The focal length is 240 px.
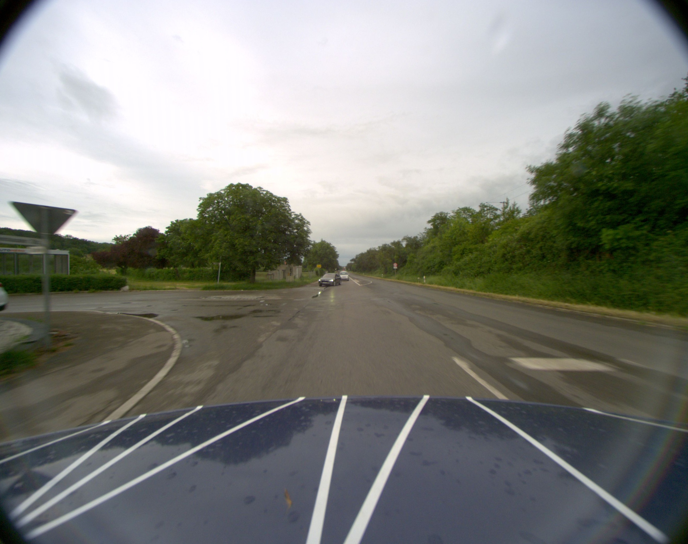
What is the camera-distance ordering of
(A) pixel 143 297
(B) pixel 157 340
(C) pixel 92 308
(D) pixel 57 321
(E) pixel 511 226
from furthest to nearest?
1. (E) pixel 511 226
2. (A) pixel 143 297
3. (C) pixel 92 308
4. (D) pixel 57 321
5. (B) pixel 157 340

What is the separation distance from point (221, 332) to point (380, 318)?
513cm

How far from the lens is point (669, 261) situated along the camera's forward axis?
8801mm

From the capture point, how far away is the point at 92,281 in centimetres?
1665

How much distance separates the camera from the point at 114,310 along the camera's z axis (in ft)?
36.0

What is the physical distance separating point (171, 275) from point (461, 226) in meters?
43.8

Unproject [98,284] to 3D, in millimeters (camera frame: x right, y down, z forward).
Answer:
(-17136, 680, 16800)

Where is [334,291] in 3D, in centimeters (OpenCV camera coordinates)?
(-90, 139, 2042)

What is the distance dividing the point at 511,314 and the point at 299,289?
1705cm

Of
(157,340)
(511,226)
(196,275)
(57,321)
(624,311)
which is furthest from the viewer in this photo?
(196,275)

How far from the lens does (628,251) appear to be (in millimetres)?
9582

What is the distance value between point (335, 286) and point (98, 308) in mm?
18701

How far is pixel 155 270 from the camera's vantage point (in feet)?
129

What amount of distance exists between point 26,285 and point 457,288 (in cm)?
3095

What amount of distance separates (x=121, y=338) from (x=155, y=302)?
827 cm

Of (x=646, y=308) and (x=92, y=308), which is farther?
(x=92, y=308)

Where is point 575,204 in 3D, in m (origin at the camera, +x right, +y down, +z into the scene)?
(10.30, -3.12, 10.79)

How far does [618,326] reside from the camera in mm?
7505

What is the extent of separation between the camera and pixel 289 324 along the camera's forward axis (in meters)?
7.93

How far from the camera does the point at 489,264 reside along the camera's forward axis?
2087 centimetres

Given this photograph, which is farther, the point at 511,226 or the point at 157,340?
the point at 511,226

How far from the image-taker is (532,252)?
53.6 feet
